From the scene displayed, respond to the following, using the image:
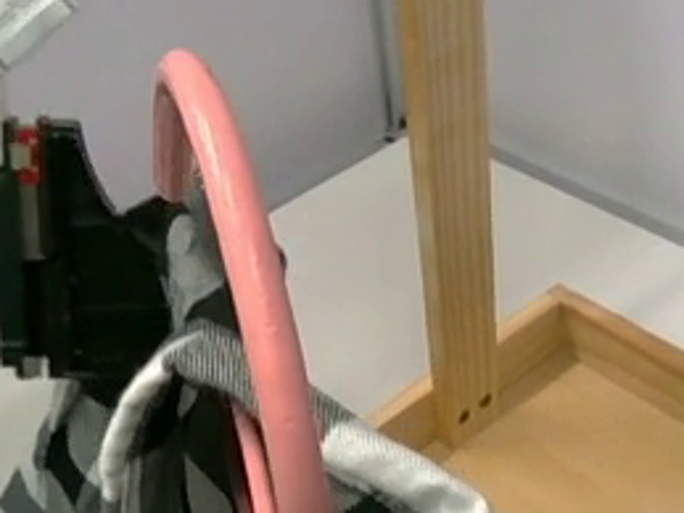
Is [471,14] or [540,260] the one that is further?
[540,260]

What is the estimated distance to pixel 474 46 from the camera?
561 millimetres

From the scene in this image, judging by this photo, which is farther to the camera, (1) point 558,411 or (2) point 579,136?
(2) point 579,136

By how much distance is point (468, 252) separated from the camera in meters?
0.631

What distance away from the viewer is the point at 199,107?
0.377ft

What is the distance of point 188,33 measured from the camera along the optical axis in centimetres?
94.8

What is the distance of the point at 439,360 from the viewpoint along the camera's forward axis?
2.196 feet

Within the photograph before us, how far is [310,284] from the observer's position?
0.896m

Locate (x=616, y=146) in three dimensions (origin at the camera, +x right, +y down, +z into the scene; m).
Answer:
(0.241, -0.094, 0.933)

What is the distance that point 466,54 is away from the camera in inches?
22.11

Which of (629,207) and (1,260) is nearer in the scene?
(1,260)

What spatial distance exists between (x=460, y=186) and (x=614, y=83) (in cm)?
36.0

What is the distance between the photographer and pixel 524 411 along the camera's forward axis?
73.2 centimetres

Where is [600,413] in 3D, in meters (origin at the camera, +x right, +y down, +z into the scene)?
(0.182, 0.111, 0.720)

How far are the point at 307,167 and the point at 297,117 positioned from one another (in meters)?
0.058

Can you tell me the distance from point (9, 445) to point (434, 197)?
0.401 metres

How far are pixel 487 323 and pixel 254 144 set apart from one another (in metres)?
0.433
